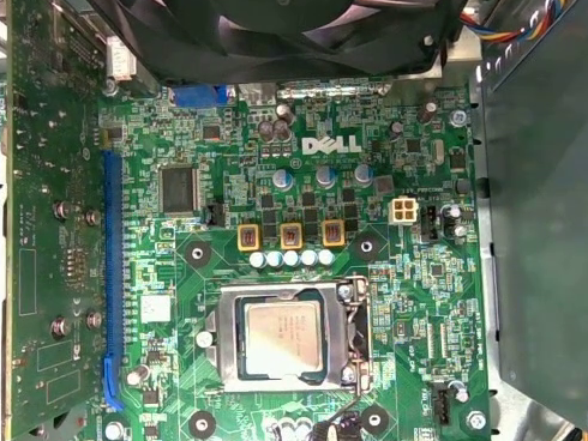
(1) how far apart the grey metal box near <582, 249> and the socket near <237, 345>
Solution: They're about 13.6 cm apart.
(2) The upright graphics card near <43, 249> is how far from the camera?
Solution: 15.9 cm, roughly.
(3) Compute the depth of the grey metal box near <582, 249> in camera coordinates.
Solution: 14.0 cm.
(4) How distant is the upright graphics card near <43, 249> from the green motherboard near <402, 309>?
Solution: Around 14.2 cm.
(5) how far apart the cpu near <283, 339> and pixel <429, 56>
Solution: approx 12.4 cm
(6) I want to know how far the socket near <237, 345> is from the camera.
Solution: 20.4 cm, roughly.
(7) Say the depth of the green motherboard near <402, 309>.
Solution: The depth is 20.5 cm.
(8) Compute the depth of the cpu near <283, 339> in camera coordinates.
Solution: Close to 20.1 cm.
